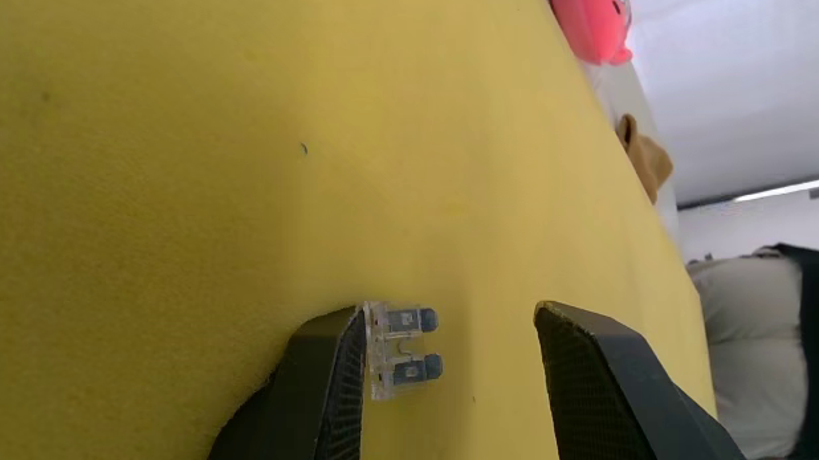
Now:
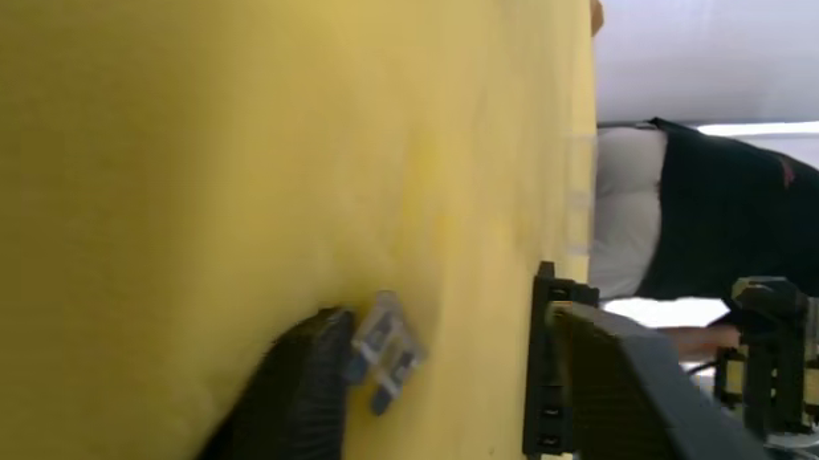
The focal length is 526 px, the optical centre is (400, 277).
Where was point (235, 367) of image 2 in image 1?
moved
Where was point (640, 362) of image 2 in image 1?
on the gripper
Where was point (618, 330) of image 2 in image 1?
on the gripper
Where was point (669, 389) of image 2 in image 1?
on the gripper
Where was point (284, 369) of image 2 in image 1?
on the gripper
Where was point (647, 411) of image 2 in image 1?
on the gripper
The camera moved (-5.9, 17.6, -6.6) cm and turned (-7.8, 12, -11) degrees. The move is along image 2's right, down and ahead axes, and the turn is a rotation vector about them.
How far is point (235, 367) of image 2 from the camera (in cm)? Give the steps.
Same point in image 1: it moved, so can't triangulate
Depth ≈ 6.3 cm
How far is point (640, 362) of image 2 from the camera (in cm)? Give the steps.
Same point in image 1: it moves with the camera, so can't triangulate
Depth ≈ 6.7 cm
